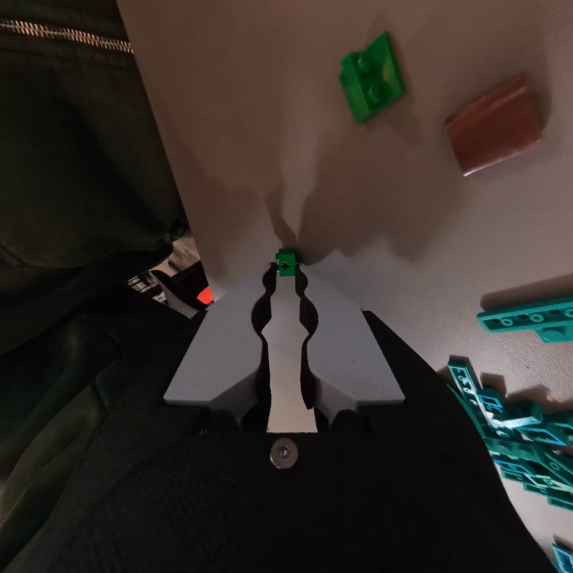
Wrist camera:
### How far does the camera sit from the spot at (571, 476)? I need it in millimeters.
103 mm

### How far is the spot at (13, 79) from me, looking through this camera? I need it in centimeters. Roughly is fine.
15 cm

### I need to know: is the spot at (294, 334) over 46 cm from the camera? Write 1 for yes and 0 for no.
0

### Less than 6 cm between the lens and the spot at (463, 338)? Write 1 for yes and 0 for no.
0

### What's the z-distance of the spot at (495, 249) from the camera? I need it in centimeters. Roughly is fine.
8 cm

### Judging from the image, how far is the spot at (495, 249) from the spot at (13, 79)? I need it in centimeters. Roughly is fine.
28 cm

